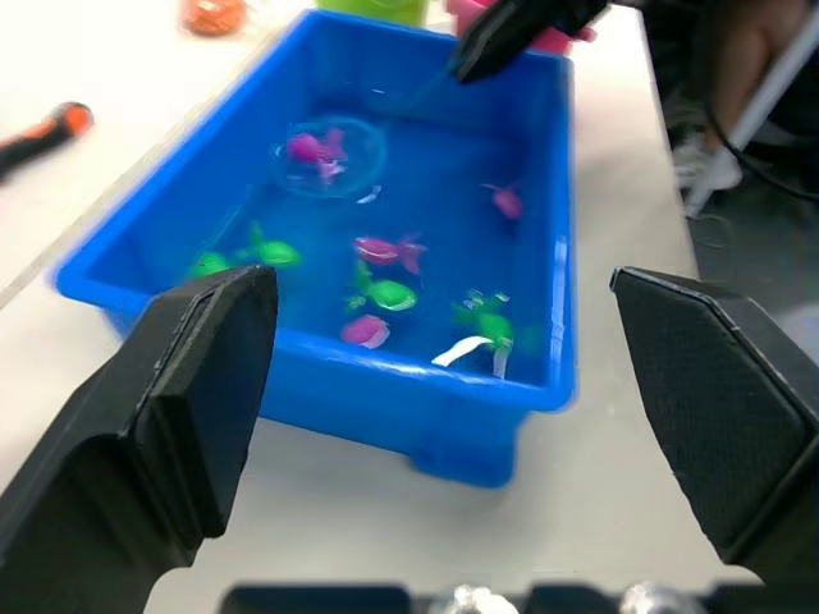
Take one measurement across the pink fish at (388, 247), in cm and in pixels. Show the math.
True span ~ 3.8 cm
Endpoints: (355, 240), (418, 255)
Span in pixels = sqrt((418 - 355)**2 + (255 - 240)**2) = 65 px
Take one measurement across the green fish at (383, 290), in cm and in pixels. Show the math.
True span ~ 3.5 cm
Endpoints: (355, 284), (416, 298)
Span in pixels = sqrt((416 - 355)**2 + (298 - 284)**2) = 63 px
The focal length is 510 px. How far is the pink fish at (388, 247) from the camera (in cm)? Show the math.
Distance = focal length * true span / span in pixels = 510 * 3.8 / 65 = 29.8 cm
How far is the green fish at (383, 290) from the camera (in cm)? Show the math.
Distance = focal length * true span / span in pixels = 510 * 3.5 / 63 = 28.3 cm
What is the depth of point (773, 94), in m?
1.19
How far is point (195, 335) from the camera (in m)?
0.07
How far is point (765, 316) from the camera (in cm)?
6.9
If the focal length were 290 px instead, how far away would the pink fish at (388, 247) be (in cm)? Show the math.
Distance = focal length * true span / span in pixels = 290 * 3.8 / 65 = 17.0 cm
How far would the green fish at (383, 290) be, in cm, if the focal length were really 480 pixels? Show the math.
Distance = focal length * true span / span in pixels = 480 * 3.5 / 63 = 26.7 cm
